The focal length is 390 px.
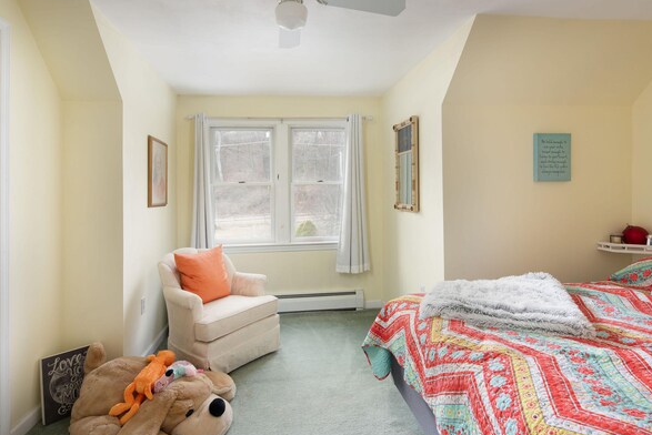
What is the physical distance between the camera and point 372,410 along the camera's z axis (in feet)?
7.59

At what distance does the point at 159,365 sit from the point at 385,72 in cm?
285

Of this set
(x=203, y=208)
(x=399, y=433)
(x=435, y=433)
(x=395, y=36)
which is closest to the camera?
(x=435, y=433)

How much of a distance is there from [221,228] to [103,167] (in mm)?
1790

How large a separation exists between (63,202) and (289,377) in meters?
1.89

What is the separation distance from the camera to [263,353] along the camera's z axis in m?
3.05

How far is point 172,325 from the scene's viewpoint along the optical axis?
2874 millimetres

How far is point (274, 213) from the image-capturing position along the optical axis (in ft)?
14.0

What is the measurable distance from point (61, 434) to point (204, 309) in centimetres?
108

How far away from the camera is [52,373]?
7.23 feet

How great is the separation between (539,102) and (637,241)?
1.25 metres

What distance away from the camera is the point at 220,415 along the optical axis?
6.79 feet

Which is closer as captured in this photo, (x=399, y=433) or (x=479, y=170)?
(x=399, y=433)

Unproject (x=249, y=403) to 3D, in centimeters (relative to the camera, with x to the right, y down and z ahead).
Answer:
(-47, 114, 240)

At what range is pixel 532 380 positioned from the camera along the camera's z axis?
1272 millimetres

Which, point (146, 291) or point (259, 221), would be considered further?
point (259, 221)

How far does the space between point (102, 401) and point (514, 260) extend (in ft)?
9.49

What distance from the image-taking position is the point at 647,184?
3043 mm

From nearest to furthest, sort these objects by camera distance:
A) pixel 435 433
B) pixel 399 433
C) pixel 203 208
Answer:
pixel 435 433 < pixel 399 433 < pixel 203 208

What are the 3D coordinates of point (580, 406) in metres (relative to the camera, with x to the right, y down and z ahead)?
(0.71, 0.53, 1.10)

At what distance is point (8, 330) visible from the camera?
1931 millimetres

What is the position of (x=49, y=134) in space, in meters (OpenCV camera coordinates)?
(-1.66, -0.50, 2.32)

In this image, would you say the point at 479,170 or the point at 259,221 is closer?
the point at 479,170
